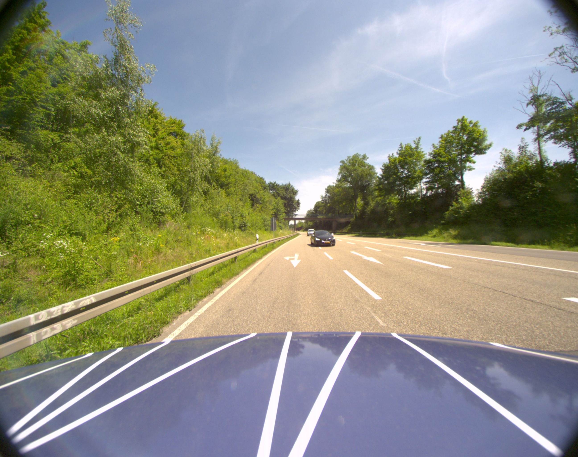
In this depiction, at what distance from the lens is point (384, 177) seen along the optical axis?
3669 cm

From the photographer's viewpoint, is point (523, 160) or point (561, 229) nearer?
point (561, 229)

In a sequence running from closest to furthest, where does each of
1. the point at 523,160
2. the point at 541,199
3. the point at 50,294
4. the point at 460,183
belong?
the point at 50,294 → the point at 541,199 → the point at 523,160 → the point at 460,183

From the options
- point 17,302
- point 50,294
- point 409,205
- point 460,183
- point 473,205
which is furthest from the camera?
point 409,205

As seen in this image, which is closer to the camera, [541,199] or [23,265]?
[23,265]

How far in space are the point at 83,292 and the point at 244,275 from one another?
4.44 metres

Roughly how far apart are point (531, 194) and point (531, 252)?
8.49m

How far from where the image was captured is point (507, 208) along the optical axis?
1817 centimetres

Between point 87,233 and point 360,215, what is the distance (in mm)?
52271

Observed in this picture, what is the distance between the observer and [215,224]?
60.2 ft

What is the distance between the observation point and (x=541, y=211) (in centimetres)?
1564

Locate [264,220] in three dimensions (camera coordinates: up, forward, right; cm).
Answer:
(203, 3882, -483)

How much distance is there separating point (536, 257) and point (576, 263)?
5.35ft

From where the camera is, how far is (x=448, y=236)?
23.0m

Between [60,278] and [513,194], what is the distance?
29108 mm

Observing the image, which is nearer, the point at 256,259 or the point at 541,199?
the point at 256,259

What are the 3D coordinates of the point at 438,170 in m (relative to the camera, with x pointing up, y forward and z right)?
(7.63, 25.69, 18.84)

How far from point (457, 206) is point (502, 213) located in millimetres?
5503

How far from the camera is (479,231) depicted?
20.2 metres

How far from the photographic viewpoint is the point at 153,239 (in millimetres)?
10330

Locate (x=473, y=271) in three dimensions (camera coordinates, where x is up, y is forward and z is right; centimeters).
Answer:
(-140, 702, 633)

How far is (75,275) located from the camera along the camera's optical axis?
18.1ft

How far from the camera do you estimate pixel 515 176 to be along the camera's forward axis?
17713 millimetres
